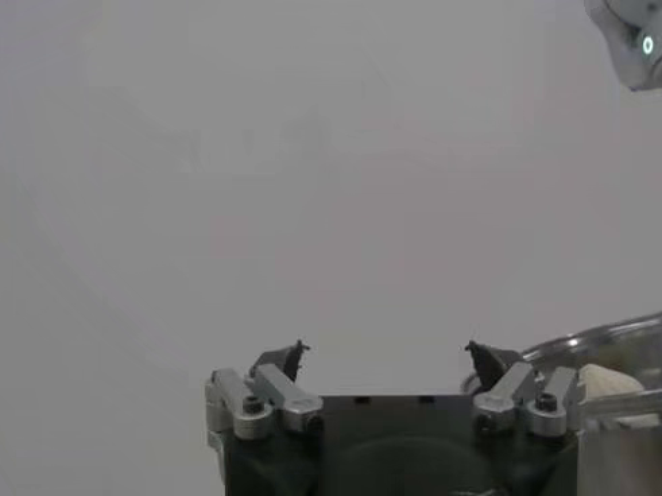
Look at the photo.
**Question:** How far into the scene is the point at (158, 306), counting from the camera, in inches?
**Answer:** 22.3 inches.

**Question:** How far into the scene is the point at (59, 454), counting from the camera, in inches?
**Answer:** 21.7 inches.

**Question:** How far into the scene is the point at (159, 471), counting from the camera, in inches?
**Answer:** 21.7 inches.

